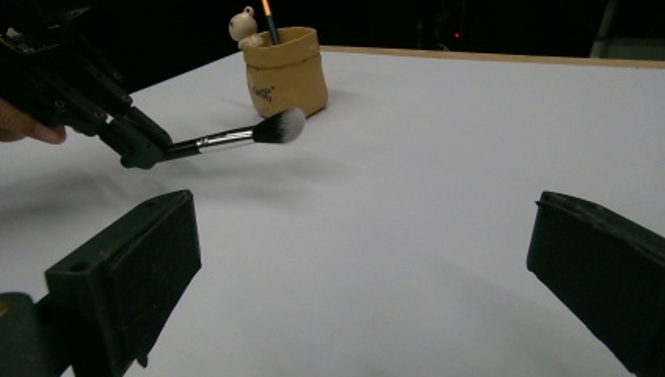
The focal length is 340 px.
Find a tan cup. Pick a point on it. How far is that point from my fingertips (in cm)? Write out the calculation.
Where the fingertips would meet: pixel (358, 208), depth ≈ 11.2 cm
Tan cup: pixel (284, 69), depth ≈ 31.6 cm
Ahead = object depth - fingertip depth = 31.6 - 11.2 = 20.4 cm
Right of the fingertips ≈ -5.3 cm
Down from the fingertips ≈ -11.6 cm
Straight-line distance = √(ahead² + right² + down²) = √(20.4² + (-5.3)² + (-11.6)²) = 24.1 cm
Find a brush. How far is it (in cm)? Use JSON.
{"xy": [278, 129], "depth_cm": 22.9}
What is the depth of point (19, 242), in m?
0.248
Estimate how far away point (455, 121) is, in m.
0.295
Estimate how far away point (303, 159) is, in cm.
28.3
